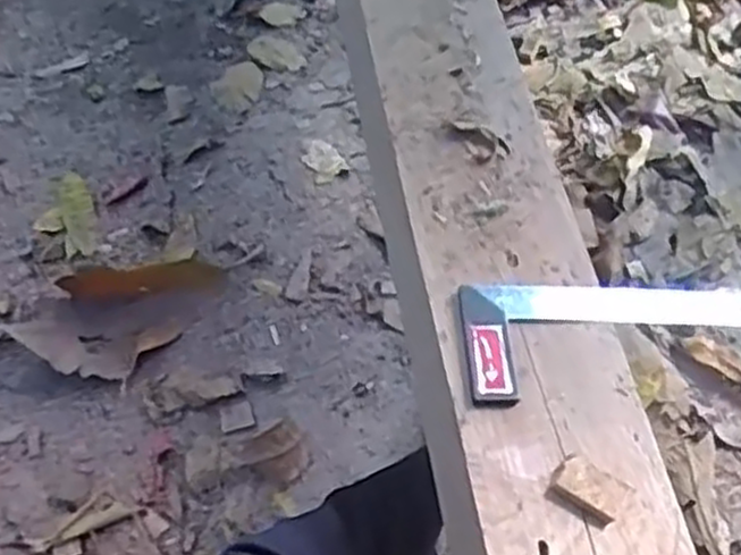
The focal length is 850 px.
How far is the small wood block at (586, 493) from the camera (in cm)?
69.7
